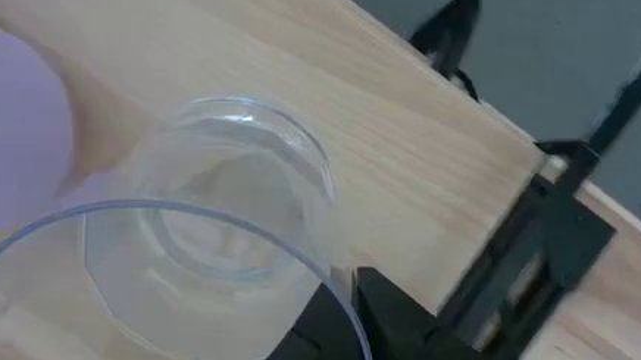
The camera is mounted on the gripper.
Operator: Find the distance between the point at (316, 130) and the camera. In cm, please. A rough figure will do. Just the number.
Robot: 22
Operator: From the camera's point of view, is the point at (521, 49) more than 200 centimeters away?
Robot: No.
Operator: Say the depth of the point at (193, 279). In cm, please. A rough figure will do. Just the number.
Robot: 17
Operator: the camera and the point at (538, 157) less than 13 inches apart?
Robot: Yes.
